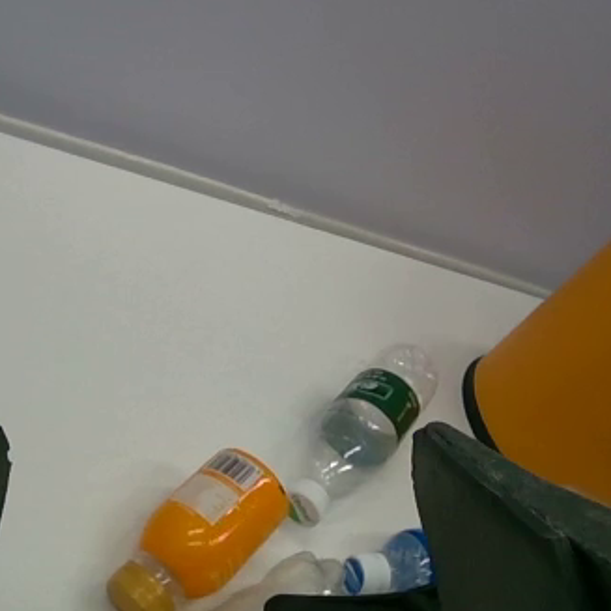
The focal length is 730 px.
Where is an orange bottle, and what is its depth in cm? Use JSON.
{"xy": [206, 529], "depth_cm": 42.8}
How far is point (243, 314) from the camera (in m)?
0.67
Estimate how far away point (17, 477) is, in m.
0.46
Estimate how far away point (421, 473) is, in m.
0.15
